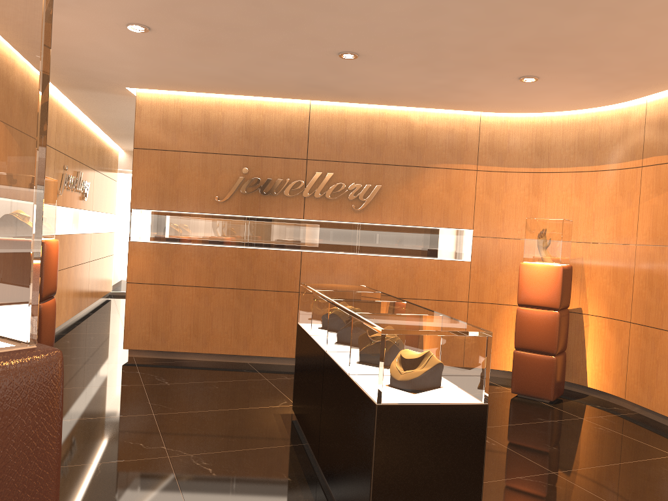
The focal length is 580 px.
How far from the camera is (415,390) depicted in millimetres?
2905

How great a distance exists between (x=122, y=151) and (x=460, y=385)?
11.9 metres

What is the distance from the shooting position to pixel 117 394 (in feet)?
18.4

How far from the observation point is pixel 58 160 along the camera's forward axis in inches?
312

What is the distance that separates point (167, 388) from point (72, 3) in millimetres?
3651

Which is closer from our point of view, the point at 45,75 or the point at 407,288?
the point at 45,75

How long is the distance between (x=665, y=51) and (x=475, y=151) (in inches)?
110

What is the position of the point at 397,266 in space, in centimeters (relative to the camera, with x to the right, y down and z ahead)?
(80, 20, 729)

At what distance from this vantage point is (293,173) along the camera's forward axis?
721 centimetres

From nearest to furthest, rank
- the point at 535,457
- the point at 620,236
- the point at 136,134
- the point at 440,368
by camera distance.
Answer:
1. the point at 440,368
2. the point at 535,457
3. the point at 620,236
4. the point at 136,134

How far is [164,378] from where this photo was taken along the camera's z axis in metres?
6.35

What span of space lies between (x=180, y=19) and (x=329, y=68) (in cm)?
162

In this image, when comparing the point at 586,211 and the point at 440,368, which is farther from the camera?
the point at 586,211

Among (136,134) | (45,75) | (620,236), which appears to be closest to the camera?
(45,75)

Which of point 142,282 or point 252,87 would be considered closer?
point 252,87

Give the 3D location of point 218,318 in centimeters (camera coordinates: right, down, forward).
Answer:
(-144, 84, 723)

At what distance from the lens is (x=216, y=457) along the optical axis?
4229 millimetres

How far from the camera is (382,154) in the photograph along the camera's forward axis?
23.8 ft

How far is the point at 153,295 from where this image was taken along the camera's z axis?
283 inches

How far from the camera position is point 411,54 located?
5112 millimetres

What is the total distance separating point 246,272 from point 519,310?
10.8 feet

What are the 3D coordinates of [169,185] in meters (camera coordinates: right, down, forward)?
(-2.03, -0.80, 7.17)

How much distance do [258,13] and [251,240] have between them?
334 cm
